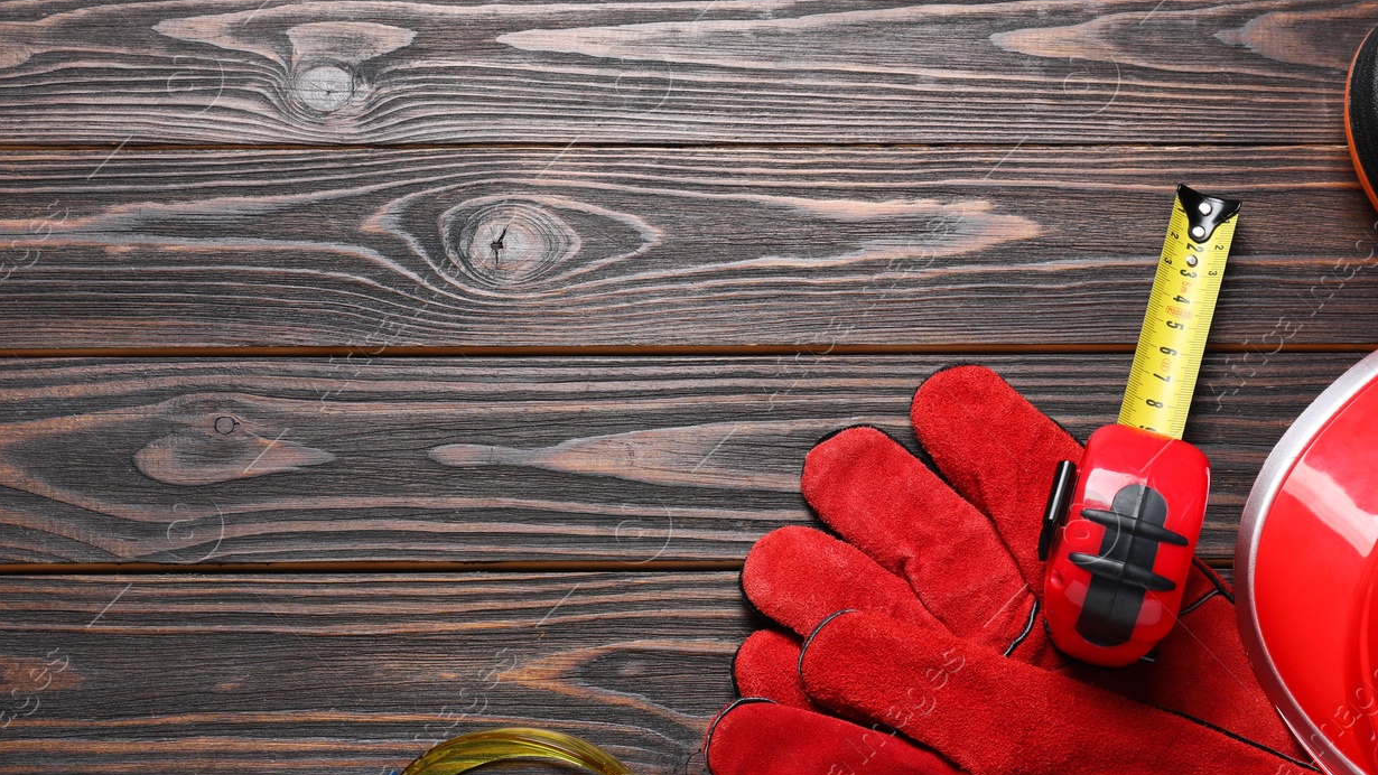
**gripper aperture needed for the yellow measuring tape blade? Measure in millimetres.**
25 mm.

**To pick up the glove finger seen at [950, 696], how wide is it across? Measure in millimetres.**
37 mm.

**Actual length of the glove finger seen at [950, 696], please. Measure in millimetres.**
103 mm.

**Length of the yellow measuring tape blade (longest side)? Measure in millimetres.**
88 mm.

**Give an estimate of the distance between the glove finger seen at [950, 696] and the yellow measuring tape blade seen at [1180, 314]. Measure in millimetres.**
158 mm.

